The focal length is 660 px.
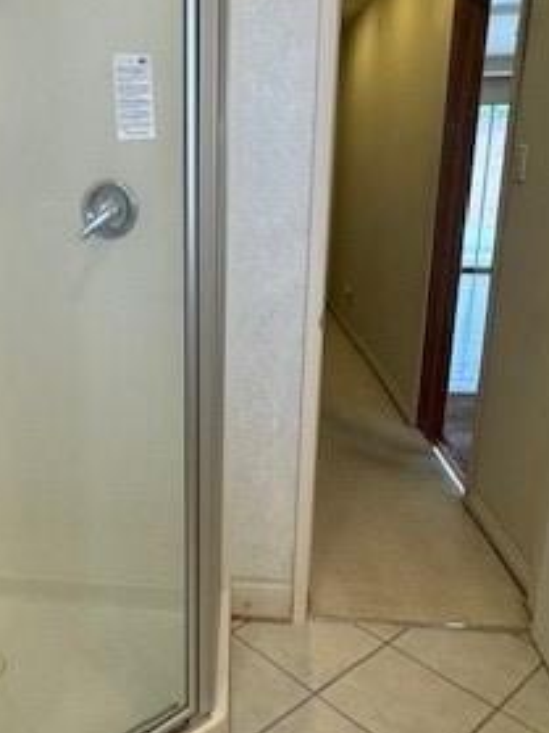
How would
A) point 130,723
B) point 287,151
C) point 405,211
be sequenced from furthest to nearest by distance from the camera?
point 405,211, point 287,151, point 130,723

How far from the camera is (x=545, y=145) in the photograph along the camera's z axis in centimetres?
228

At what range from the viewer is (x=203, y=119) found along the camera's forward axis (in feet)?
3.86

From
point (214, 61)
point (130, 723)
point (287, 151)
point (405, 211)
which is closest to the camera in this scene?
point (214, 61)

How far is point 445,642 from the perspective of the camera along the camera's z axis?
6.65 feet

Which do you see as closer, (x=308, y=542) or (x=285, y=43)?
(x=285, y=43)

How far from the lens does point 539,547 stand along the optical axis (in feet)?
7.15

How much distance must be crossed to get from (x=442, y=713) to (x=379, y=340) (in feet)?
9.66

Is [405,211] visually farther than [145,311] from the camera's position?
Yes

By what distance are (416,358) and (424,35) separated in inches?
64.7

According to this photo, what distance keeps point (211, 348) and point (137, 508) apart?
0.60 m

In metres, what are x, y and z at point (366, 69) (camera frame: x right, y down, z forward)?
(0.60, -2.15, 4.98)

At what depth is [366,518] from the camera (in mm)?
2658

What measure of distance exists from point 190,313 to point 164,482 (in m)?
0.47

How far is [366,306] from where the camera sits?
495 centimetres

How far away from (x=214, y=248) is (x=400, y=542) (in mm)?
1614

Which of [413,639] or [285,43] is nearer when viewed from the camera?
[285,43]

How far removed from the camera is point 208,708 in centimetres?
150

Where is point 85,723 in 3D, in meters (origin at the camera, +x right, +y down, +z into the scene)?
(-0.42, 0.77, 1.40)

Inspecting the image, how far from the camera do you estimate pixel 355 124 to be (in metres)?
5.25

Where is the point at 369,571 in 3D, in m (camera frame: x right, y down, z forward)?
(0.28, 0.67, 2.32)

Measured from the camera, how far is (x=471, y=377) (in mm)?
4698

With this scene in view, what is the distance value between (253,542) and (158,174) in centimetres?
113
